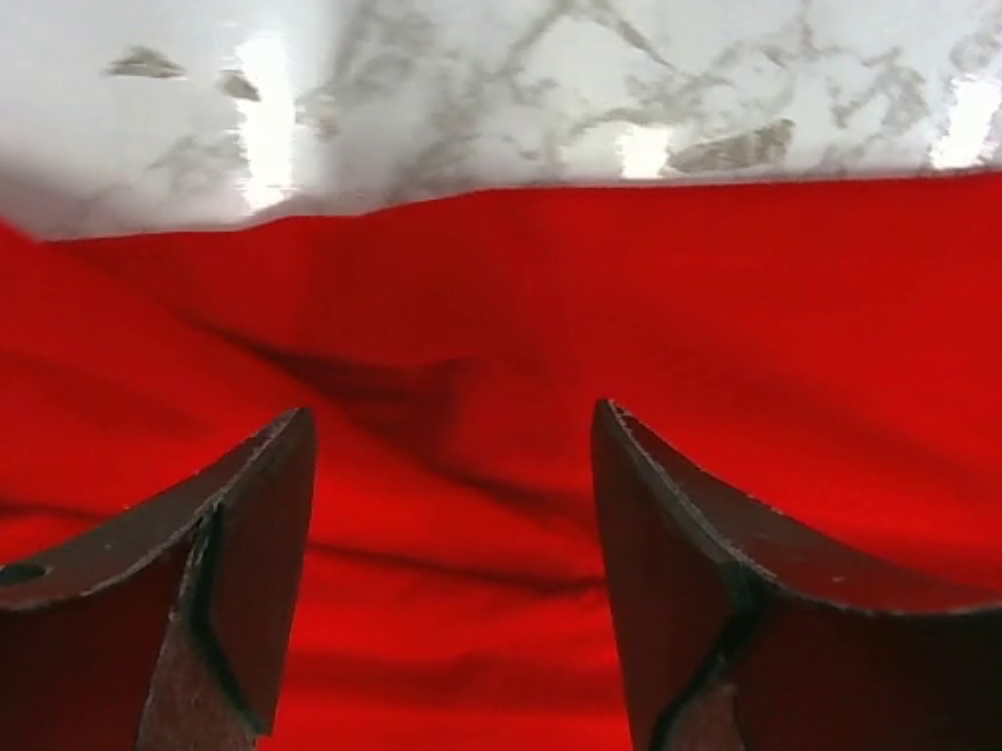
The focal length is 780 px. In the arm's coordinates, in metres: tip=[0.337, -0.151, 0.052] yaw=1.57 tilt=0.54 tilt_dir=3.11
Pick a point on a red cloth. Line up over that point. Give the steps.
Red cloth: at (861, 348)
Where the gripper would land: (448, 360)
Gap right in the picture ≈ 0.097 m
Gap up in the picture ≈ 0.003 m
Picture right, in the arm's axes = (cos(yaw), sin(yaw)) = (cos(1.57), sin(1.57)) = (0.001, 1.000)
Picture up, in the arm's axes = (-sin(yaw), cos(yaw)) = (-1.000, 0.001)
Move = gap right × picture right + gap up × picture up = 0.097 × (0.001, 1.000) + 0.003 × (-1.000, 0.001) = (-0.003, 0.097) m
Goal = tip + move = (0.337, -0.151) + (-0.003, 0.097) = (0.334, -0.054) m
Distance to move = √((-0.003)² + 0.097²) = 0.097 m
Lined up before moving (within 0.02 m)? 0.097 ≥ 0.02, so no
